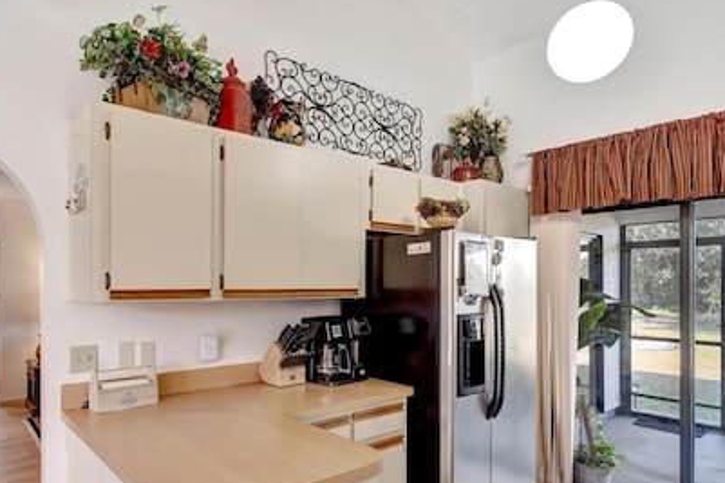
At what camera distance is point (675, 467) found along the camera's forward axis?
3.33 meters

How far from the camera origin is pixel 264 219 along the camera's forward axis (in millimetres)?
2270

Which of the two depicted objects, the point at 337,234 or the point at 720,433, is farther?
the point at 720,433

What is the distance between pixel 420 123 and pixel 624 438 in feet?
8.48

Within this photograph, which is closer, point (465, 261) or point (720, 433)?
point (465, 261)

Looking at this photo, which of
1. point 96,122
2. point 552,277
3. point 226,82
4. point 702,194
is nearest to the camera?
point 96,122

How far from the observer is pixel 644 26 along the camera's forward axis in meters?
3.38

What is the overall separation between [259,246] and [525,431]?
1.89 m

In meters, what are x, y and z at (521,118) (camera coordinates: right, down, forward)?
(1.13, -0.89, 3.86)

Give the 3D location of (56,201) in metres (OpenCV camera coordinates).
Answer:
(-1.32, -0.17, 1.95)

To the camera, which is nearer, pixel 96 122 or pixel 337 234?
pixel 96 122

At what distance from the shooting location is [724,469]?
3150 mm

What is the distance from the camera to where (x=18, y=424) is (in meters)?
4.38

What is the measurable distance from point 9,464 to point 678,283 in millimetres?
4934

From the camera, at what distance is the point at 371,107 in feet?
11.0

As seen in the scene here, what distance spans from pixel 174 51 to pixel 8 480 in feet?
10.9

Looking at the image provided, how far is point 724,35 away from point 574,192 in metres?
1.08

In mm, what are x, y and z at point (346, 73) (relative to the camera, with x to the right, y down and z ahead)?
(-130, -1067, 3209)

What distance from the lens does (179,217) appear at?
1.96m

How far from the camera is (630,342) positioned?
3.49 m

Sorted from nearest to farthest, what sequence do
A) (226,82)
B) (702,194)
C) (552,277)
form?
(226,82), (702,194), (552,277)

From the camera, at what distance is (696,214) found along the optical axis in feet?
10.5

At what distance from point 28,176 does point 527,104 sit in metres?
3.30
